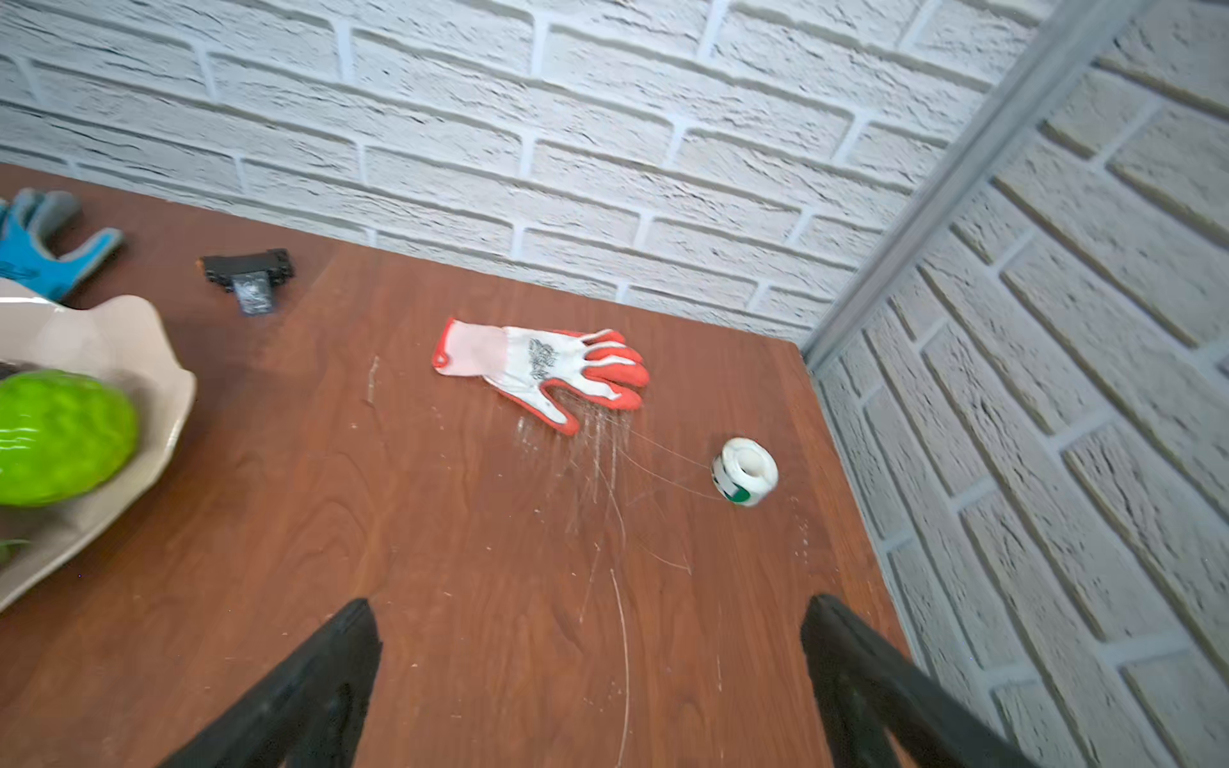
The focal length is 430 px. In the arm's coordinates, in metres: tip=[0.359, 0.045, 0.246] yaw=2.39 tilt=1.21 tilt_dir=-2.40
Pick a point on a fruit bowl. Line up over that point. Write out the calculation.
Fruit bowl: at (109, 342)
Where the gripper would land: (512, 730)
Gap right in the image ≈ -0.323 m
Gap up in the image ≈ 0.208 m
Image right, in the arm's axes = (cos(yaw), sin(yaw)) = (cos(2.39), sin(2.39)) = (-0.731, 0.683)
Image up, in the arm's axes = (-sin(yaw), cos(yaw)) = (-0.683, -0.731)
Move = gap right × image right + gap up × image up = -0.323 × (-0.731, 0.683) + 0.208 × (-0.683, -0.731) = (0.094, -0.373) m
Target = tip + move = (0.359, 0.045) + (0.094, -0.373) = (0.453, -0.328) m
Distance to move = √(0.094² + (-0.373)²) = 0.385 m
Lined up before the move (within 0.02 m)? 0.385 ≥ 0.02, so no
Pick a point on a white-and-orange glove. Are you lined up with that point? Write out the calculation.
White-and-orange glove: at (527, 361)
Where the gripper would land: (512, 730)
Gap right in the image ≈ -0.017 m (measured parallel to the ground, though from here the point appears right of the landing spot)
Gap up in the image ≈ 0.283 m
Image right, in the arm's axes = (cos(yaw), sin(yaw)) = (cos(2.39), sin(2.39)) = (-0.731, 0.683)
Image up, in the arm's axes = (-sin(yaw), cos(yaw)) = (-0.683, -0.731)
Move = gap right × image right + gap up × image up = -0.017 × (-0.731, 0.683) + 0.283 × (-0.683, -0.731) = (-0.181, -0.218) m
Target = tip + move = (0.359, 0.045) + (-0.181, -0.218) = (0.178, -0.173) m
Distance to move = √((-0.181)² + (-0.218)²) = 0.283 m
Lined up (within 0.02 m)? 0.283 ≥ 0.02, so no
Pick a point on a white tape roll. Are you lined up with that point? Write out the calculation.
White tape roll: at (744, 468)
Where the gripper would land: (512, 730)
Gap right in the image ≈ 0.196 m
Gap up in the image ≈ 0.183 m
Image right, in the arm's axes = (cos(yaw), sin(yaw)) = (cos(2.39), sin(2.39)) = (-0.731, 0.683)
Image up, in the arm's axes = (-sin(yaw), cos(yaw)) = (-0.683, -0.731)
Move = gap right × image right + gap up × image up = 0.196 × (-0.731, 0.683) + 0.183 × (-0.683, -0.731) = (-0.268, 0.000) m
Target = tip + move = (0.359, 0.045) + (-0.268, 0.000) = (0.091, 0.045) m
Distance to move = √((-0.268)² + 0.000²) = 0.268 m
Lined up (within 0.02 m)? 0.268 ≥ 0.02, so no
